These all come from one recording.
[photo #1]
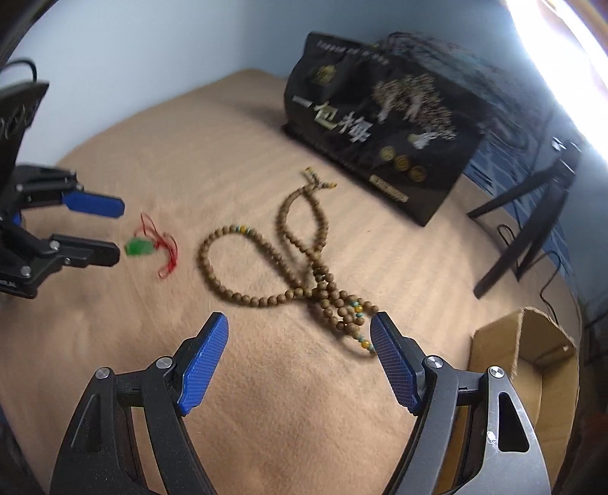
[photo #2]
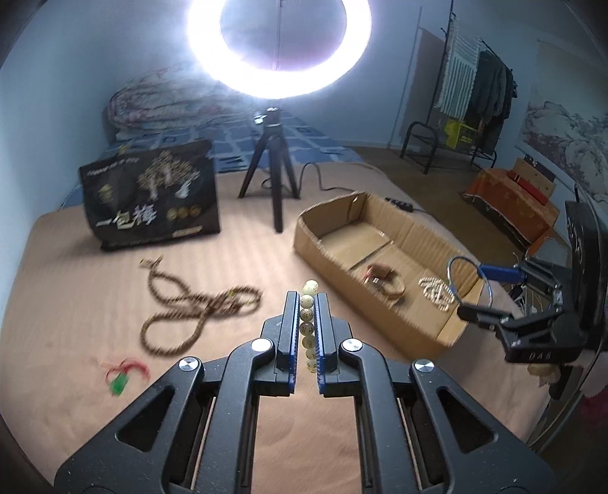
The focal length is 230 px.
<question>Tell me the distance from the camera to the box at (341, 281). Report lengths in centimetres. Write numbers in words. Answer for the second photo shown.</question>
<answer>Twenty-eight centimetres</answer>
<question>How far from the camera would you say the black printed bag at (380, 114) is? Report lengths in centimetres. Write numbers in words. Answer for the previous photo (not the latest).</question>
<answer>Twenty centimetres</answer>
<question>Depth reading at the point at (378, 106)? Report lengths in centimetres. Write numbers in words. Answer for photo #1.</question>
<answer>Twenty centimetres</answer>
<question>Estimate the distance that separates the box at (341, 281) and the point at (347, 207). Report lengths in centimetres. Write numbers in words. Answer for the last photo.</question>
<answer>Sixteen centimetres</answer>
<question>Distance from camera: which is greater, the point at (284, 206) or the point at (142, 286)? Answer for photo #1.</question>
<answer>The point at (284, 206)</answer>
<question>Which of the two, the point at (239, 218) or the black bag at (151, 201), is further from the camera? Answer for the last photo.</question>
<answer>The point at (239, 218)</answer>
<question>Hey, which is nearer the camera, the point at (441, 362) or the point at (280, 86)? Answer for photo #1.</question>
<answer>The point at (441, 362)</answer>
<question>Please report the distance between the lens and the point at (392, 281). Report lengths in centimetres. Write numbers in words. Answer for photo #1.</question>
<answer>Nineteen centimetres</answer>
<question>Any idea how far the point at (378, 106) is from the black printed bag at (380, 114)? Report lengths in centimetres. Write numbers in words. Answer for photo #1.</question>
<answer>One centimetre</answer>
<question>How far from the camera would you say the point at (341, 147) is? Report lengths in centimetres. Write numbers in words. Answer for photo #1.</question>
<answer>Twenty-five centimetres</answer>
